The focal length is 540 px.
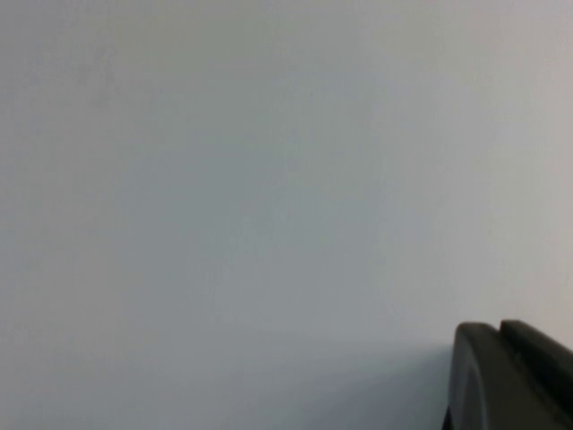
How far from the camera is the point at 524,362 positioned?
92 mm

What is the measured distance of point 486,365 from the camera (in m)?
0.090

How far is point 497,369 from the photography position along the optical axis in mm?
88

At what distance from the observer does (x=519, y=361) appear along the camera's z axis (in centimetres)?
9.1

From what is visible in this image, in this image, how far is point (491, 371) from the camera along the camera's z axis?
0.287 ft

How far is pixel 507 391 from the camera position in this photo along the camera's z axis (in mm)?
81

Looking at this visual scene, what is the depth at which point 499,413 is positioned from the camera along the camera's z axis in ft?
0.246

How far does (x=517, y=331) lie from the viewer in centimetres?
10.4
